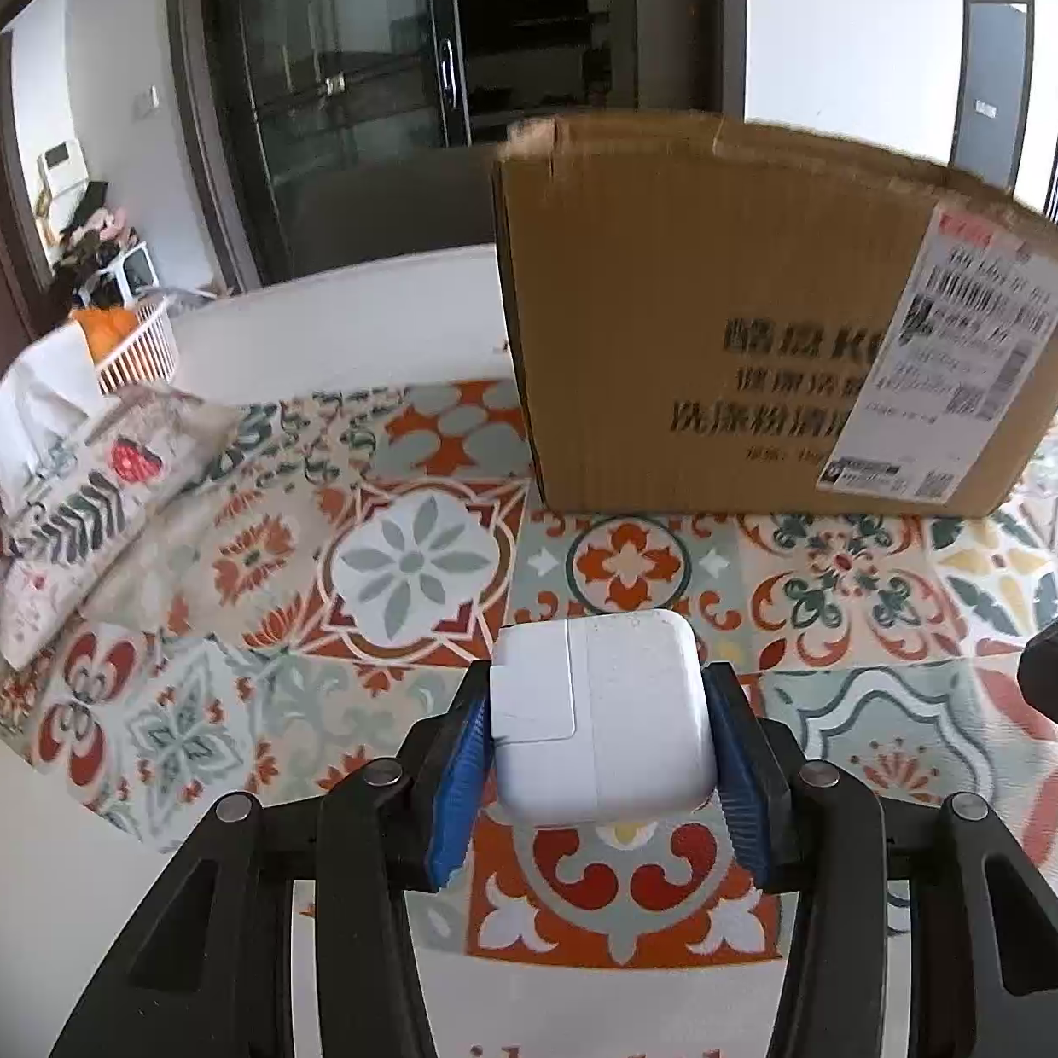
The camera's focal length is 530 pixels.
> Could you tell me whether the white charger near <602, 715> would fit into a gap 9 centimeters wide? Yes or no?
yes
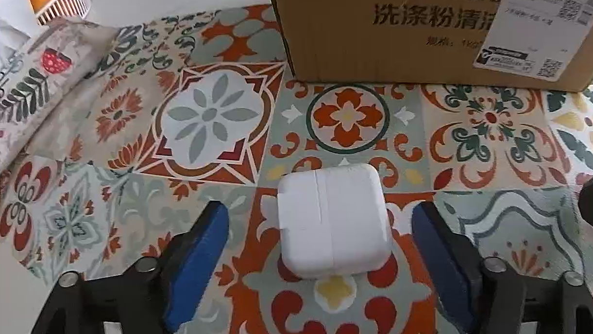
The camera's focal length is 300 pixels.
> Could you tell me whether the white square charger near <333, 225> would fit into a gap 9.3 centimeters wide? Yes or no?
yes
